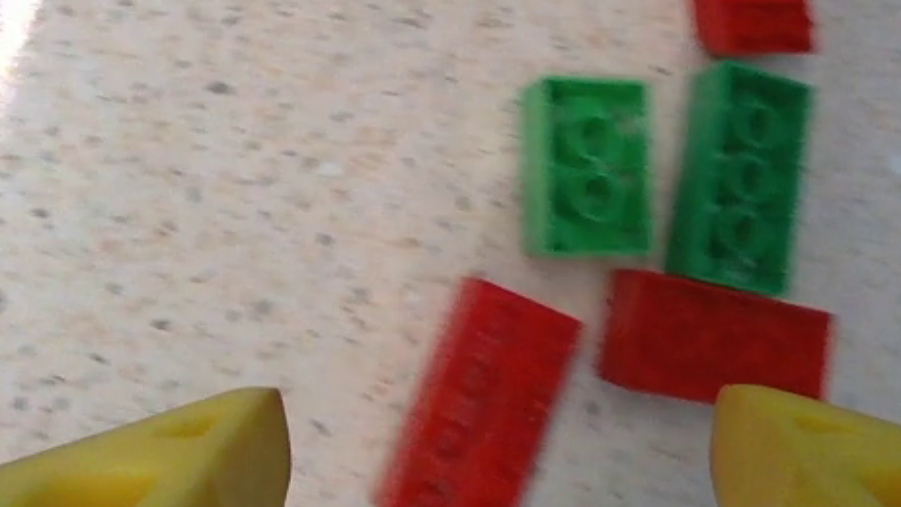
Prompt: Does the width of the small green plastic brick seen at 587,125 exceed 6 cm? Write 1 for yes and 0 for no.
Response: 0

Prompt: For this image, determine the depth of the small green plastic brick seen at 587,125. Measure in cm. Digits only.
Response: 21.0

